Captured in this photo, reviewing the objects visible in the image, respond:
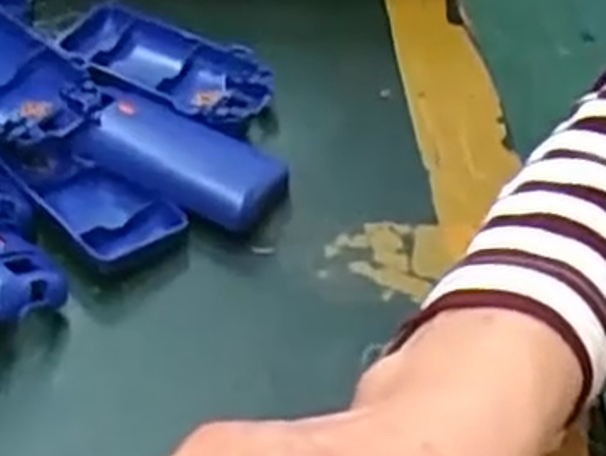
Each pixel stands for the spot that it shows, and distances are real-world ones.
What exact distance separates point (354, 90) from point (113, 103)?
126 mm

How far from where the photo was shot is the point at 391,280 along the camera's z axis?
0.41m

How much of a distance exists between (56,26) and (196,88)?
3.21 inches

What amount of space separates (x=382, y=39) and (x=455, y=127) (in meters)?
0.08

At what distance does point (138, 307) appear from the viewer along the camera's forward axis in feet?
1.26

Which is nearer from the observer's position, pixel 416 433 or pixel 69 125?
pixel 416 433

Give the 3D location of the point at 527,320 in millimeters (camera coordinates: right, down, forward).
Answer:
(56, 23, 281)

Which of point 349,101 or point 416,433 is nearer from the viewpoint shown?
point 416,433

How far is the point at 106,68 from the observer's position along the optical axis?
1.508 ft

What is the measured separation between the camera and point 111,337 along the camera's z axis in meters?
0.38

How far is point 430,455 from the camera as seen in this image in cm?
24.3

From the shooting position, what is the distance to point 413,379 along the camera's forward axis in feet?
0.90

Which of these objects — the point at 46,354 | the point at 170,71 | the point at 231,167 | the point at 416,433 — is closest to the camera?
the point at 416,433

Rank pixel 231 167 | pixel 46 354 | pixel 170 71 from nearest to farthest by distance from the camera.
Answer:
pixel 46 354
pixel 231 167
pixel 170 71

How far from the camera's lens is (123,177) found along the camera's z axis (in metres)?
0.42

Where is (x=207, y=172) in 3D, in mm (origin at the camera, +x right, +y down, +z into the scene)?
(-37, -21, 415)

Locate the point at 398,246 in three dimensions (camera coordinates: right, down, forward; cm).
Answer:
(3.6, 0.7, 42.4)

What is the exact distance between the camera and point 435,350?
28.3 cm

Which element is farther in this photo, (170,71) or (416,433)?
(170,71)

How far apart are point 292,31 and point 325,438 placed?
320mm

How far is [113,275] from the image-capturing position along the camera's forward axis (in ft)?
1.27

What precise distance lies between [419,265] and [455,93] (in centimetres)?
10.5

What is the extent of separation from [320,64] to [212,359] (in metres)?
0.18
